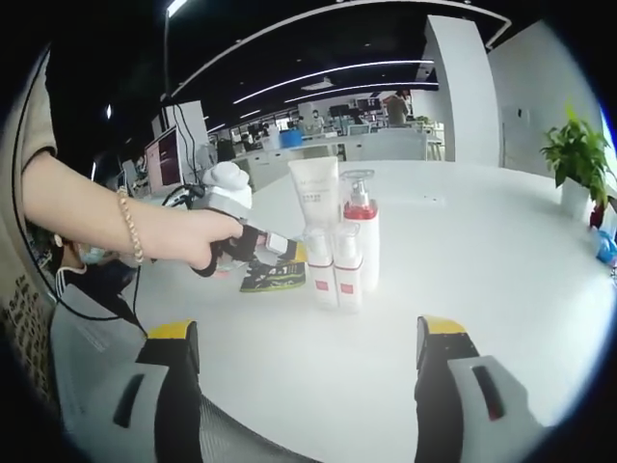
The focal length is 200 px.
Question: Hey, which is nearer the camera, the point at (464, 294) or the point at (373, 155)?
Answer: the point at (464, 294)

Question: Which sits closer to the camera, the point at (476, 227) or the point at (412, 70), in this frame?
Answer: the point at (476, 227)

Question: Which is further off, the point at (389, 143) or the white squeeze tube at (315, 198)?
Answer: the point at (389, 143)

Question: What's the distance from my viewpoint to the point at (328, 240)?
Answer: roughly 211 millimeters

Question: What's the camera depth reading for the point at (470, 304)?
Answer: roughly 194 millimeters

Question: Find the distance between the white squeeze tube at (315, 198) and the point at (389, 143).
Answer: roughly 1107 millimeters

